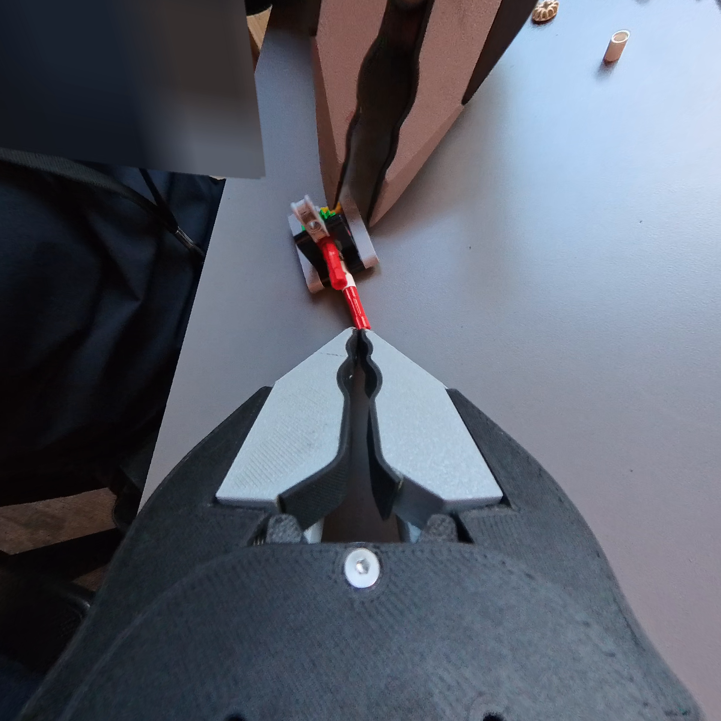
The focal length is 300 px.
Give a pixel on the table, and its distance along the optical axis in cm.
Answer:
(546, 273), 13.7 cm

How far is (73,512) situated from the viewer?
1019mm

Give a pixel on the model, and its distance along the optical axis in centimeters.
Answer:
(331, 246), 14.7 centimeters

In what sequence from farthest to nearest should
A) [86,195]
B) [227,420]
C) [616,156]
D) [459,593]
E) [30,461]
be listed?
[30,461], [86,195], [616,156], [227,420], [459,593]

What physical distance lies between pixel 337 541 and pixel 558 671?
0.110 metres

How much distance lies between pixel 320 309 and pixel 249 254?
0.220 feet

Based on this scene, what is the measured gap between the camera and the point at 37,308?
6.89 inches

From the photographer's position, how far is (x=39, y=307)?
176mm

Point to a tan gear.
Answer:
(545, 9)

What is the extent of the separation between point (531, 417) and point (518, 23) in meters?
0.156

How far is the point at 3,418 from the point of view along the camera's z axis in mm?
195

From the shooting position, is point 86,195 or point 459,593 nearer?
point 459,593

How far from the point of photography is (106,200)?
0.189m

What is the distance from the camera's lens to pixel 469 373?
137mm

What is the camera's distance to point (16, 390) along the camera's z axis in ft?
0.616

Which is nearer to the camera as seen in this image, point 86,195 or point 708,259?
point 708,259

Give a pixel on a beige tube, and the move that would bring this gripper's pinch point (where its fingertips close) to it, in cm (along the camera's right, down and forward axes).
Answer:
(616,46), offset (12.4, -13.7, -0.7)

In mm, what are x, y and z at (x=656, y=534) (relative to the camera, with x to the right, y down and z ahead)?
(103, 61, 106)

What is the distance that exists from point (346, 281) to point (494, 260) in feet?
0.236

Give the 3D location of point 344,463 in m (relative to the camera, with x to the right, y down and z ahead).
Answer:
(-0.004, 0.026, 0.077)

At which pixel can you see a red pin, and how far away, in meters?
[356, 310], 0.151 meters

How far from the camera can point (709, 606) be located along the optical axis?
0.321 feet
